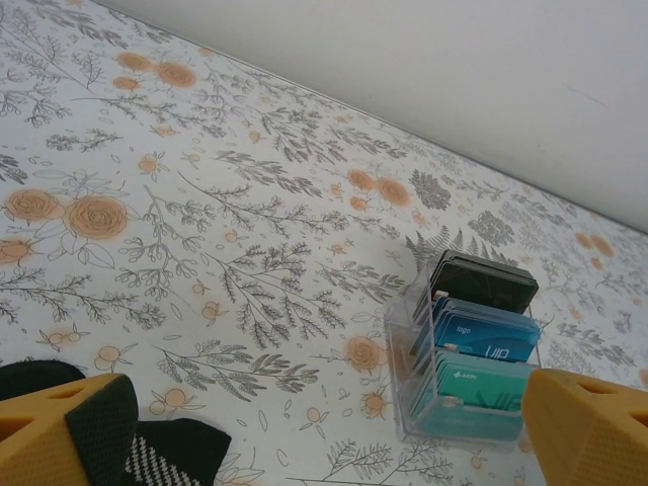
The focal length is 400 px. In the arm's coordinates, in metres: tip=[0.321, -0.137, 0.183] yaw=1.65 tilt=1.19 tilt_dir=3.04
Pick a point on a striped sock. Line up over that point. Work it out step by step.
Striped sock: at (162, 458)
Where the gripper would land: below the image
Gap right in the image ≈ -0.024 m
Gap up in the image ≈ 0.015 m
Image right, in the arm's axes = (cos(yaw), sin(yaw)) = (cos(1.65), sin(1.65)) = (-0.079, 0.997)
Image up, in the arm's axes = (-sin(yaw), cos(yaw)) = (-0.997, -0.079)
Move = gap right × image right + gap up × image up = -0.024 × (-0.079, 0.997) + 0.015 × (-0.997, -0.079) = (-0.013, -0.025) m
Target = tip + move = (0.321, -0.137) + (-0.013, -0.025) = (0.308, -0.162) m
Distance to move = √((-0.013)² + (-0.025)²) = 0.028 m
Lined up before moving (within 0.02 m)? 0.028 ≥ 0.02, so no
